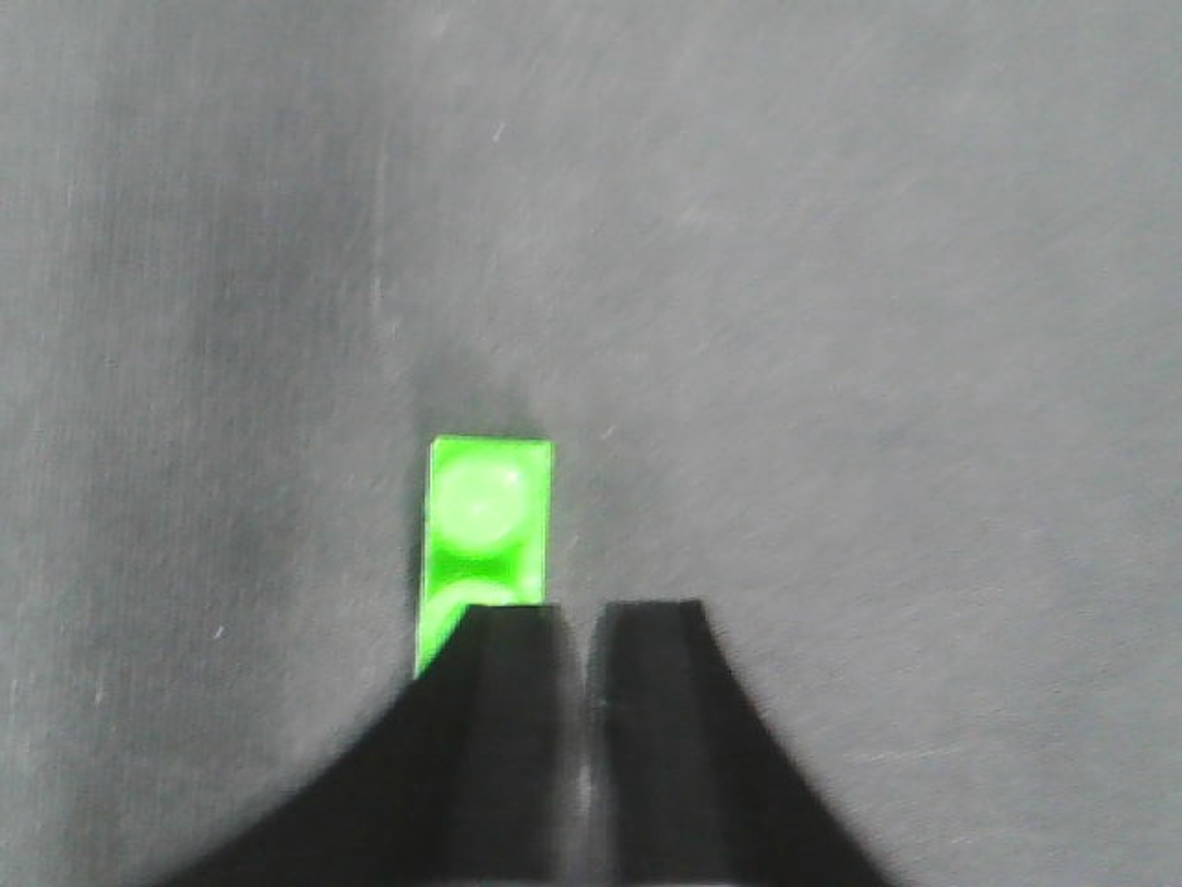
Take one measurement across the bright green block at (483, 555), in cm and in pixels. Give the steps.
True size ≈ 3.0 cm
Edges: (424, 552), (544, 560)
Apparent size = √((544 − 424)² + (560 − 552)²) = 120 px
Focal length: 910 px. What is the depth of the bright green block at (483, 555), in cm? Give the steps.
Depth = focal length × true size / apparent size = 910 × 3.0 / 120 = 22.8 cm
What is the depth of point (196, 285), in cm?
27.6
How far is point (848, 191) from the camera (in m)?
0.279
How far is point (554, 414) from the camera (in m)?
0.275
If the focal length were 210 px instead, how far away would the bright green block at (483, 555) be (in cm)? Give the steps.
Depth = focal length × true size / apparent size = 210 × 3.0 / 120 = 5.2 cm
